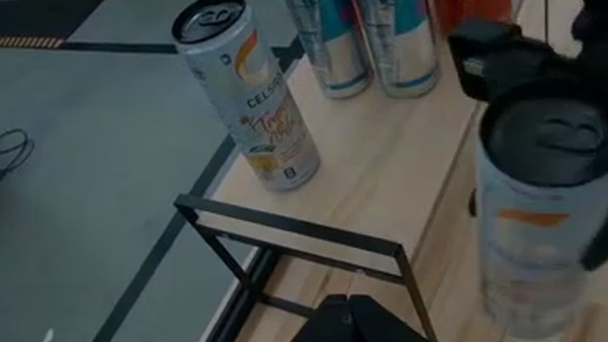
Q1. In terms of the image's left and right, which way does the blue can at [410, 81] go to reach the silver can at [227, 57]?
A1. left

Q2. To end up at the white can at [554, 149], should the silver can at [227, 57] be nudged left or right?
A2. right

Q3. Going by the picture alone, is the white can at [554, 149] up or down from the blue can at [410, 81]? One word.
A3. down

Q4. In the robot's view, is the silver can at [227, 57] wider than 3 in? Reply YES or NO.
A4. NO

